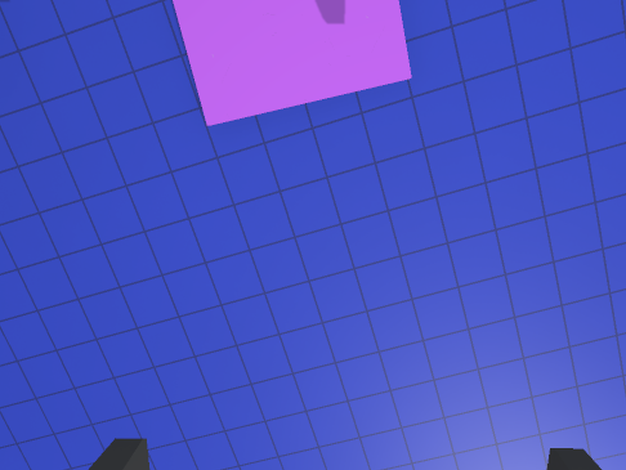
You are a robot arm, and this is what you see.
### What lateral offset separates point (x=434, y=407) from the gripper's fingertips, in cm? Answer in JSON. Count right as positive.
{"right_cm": 3.8}

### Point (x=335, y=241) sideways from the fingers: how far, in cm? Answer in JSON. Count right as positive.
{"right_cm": -0.3}

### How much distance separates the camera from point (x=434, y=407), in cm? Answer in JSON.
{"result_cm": 19.1}

